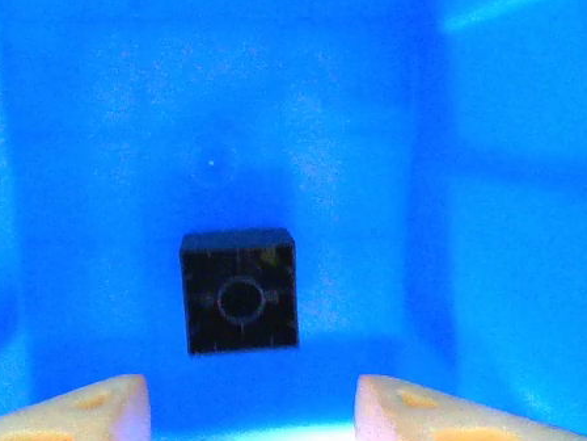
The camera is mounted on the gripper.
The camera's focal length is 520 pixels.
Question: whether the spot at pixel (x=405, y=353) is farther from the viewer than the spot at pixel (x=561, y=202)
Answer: Yes

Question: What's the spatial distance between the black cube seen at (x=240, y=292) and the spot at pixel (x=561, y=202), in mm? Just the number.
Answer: 83

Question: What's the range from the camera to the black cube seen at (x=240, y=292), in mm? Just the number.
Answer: 146

